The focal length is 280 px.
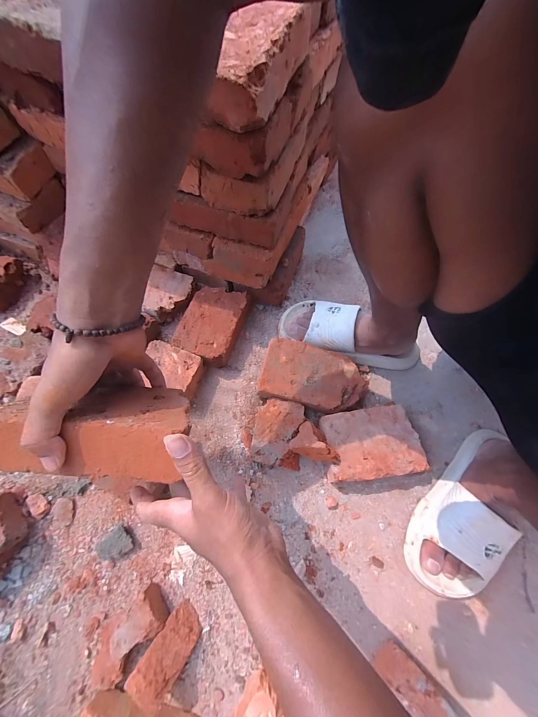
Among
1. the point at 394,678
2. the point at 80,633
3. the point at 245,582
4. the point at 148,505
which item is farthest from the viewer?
the point at 80,633

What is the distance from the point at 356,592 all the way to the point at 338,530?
83 millimetres

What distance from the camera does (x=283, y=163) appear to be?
14.77 inches

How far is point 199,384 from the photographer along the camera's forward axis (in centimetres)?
51.7

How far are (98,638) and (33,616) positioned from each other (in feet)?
0.316

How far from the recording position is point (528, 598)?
1.362ft

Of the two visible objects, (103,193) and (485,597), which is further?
(485,597)

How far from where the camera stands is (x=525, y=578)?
42.2 centimetres

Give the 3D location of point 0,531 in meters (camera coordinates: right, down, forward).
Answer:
(-0.361, 0.233, 0.370)

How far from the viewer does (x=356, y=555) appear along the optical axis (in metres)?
0.427

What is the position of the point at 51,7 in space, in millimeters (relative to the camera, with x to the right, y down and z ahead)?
(-237, -381, 299)

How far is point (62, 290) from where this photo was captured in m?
0.202

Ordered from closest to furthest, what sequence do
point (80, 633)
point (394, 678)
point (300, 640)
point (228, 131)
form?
point (300, 640) → point (228, 131) → point (394, 678) → point (80, 633)

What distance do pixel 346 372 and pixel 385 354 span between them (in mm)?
95

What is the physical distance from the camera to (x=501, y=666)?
0.382 meters

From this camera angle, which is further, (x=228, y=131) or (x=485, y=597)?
(x=485, y=597)

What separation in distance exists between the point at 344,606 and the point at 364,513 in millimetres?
128

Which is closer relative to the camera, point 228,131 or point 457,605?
point 228,131

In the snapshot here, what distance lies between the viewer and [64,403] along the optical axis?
21.5 cm

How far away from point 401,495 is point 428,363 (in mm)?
255

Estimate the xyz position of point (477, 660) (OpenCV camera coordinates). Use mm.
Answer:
(293, 424, 386)

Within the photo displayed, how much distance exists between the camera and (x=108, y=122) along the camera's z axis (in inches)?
6.60

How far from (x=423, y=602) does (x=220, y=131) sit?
0.680 metres
